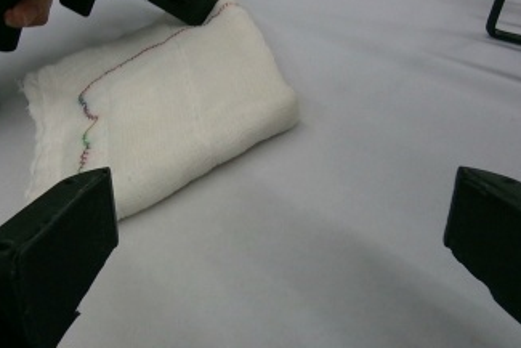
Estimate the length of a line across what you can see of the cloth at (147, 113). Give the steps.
True size ~ 15.0 cm
Edges: (32, 165), (273, 58)
Size in the image = sqrt((273 - 32)**2 + (165 - 58)**2) = 264 px
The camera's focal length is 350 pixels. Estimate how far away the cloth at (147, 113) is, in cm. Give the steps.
Distance from the camera = focal length * true size / size in the image = 350 * 15.0 / 264 = 19.9 cm
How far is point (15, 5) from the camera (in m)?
0.217
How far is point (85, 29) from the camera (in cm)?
28.2
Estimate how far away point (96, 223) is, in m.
0.081
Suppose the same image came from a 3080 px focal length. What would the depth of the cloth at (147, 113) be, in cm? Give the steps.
Distance from the camera = focal length * true size / size in the image = 3080 * 15.0 / 264 = 175.0 cm
